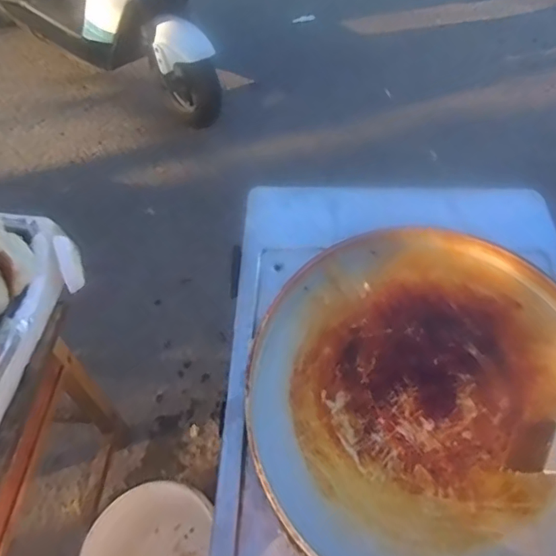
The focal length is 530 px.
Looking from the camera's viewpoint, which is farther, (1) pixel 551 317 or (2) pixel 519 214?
(2) pixel 519 214

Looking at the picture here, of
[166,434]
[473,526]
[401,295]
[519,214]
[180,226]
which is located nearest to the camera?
[473,526]

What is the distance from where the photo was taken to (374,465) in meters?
0.772

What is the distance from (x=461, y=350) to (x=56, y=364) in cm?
72.6

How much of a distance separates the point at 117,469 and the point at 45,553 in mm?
210

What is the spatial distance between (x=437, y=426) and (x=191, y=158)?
154.8cm

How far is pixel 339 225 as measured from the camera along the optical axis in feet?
3.422

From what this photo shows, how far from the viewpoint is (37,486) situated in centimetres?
148.8

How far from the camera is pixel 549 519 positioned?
0.721 meters

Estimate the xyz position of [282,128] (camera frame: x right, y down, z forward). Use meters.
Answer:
(0.022, -0.618, 2.115)

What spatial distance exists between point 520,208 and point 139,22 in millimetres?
1541

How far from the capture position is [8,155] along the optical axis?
2.092 metres

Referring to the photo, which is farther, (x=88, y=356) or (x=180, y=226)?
(x=180, y=226)

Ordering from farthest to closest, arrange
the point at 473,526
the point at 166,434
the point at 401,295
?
the point at 166,434 > the point at 401,295 > the point at 473,526

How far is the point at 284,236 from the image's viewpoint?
3.377 feet

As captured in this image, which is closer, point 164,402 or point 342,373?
point 342,373

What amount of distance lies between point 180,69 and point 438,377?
5.238 ft

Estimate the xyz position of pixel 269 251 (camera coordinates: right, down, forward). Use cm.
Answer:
(-1.2, -5.5, 102.4)

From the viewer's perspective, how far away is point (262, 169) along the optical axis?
81.62 inches

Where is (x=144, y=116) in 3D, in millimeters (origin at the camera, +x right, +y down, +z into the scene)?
(-557, -686, 2219)

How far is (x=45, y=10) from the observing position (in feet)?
6.651

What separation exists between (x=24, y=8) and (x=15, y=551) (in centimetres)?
176.2

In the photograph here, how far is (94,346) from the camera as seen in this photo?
5.428ft
